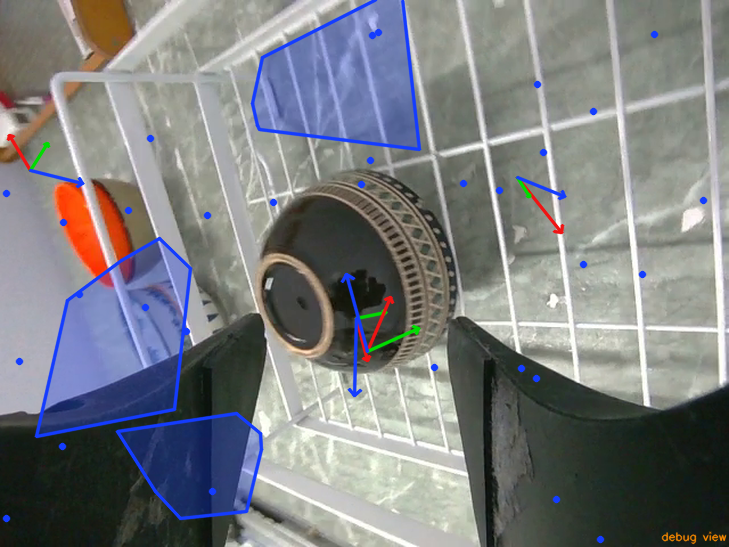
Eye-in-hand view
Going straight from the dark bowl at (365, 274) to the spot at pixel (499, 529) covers 12 cm.
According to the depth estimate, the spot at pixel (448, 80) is 24 cm from the camera.
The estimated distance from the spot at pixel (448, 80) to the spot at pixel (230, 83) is 20 cm.
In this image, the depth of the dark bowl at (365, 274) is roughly 20 cm.
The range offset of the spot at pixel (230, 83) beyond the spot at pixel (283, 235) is 14 cm.
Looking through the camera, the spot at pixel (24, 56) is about 59 cm away.
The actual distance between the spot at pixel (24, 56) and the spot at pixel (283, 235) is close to 63 cm.
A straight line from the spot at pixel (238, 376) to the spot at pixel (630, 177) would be 18 cm long.
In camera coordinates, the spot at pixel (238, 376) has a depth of 11 cm.
